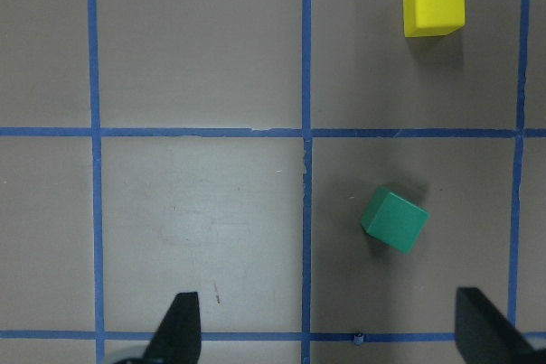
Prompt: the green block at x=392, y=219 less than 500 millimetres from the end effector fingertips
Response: yes

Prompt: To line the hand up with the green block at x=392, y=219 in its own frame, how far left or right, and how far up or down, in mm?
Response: right 89 millimetres, then down 45 millimetres

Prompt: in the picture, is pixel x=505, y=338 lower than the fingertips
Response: yes

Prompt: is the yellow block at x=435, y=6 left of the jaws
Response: no

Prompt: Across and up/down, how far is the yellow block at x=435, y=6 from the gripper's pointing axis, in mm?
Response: right 128 millimetres, then up 169 millimetres

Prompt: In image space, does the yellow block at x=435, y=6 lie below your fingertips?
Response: no

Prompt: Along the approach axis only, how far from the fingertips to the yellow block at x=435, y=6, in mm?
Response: 279 millimetres

